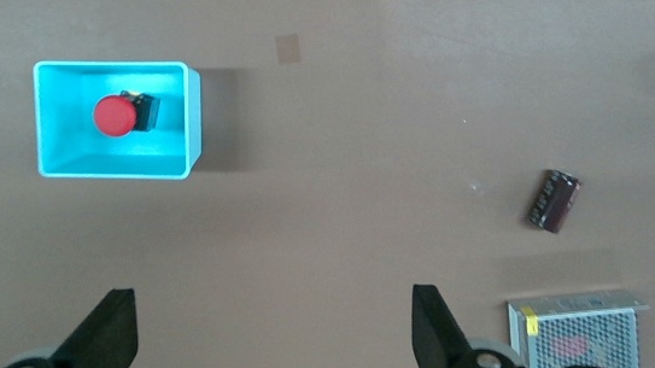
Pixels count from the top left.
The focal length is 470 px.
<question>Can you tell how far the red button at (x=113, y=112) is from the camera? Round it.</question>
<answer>42cm.</answer>
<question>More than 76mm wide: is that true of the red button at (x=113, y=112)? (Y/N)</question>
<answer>N.</answer>
